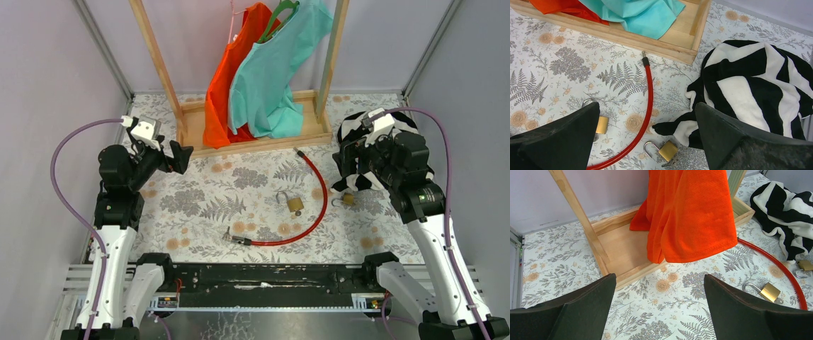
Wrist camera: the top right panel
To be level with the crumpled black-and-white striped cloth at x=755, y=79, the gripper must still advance 14.9 cm.
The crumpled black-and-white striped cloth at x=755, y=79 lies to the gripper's right.
